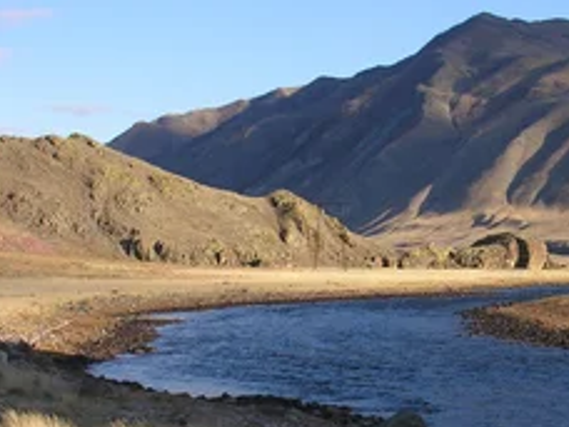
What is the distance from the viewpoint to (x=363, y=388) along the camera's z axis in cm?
3089

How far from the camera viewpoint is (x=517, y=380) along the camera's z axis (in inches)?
1228

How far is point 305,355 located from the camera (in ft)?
132

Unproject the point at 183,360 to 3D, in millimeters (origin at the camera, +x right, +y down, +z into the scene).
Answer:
(-3173, 4751, 37584)

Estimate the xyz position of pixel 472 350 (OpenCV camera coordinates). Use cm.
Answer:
(681, 499, 4060)

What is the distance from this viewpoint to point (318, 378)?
3341 cm

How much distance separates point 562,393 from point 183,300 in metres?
41.7

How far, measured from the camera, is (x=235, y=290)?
75.7 meters

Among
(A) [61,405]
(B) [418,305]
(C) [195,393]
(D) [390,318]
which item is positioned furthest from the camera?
(B) [418,305]

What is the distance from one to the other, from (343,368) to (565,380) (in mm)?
8167

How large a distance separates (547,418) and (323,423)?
224 inches

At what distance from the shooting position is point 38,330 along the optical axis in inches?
1697

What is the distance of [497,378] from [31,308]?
1006 inches

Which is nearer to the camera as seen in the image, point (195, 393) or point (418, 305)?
point (195, 393)

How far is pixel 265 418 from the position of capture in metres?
21.2

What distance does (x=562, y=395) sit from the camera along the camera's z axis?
2767 cm

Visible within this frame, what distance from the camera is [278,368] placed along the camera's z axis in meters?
36.2

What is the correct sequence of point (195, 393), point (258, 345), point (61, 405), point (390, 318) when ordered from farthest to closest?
point (390, 318), point (258, 345), point (195, 393), point (61, 405)

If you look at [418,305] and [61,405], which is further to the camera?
[418,305]

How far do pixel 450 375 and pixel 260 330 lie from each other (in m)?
18.7

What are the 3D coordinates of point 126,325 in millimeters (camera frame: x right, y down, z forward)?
(-6524, 4720, 49344)

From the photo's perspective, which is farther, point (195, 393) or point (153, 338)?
point (153, 338)

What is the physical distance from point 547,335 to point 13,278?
129ft
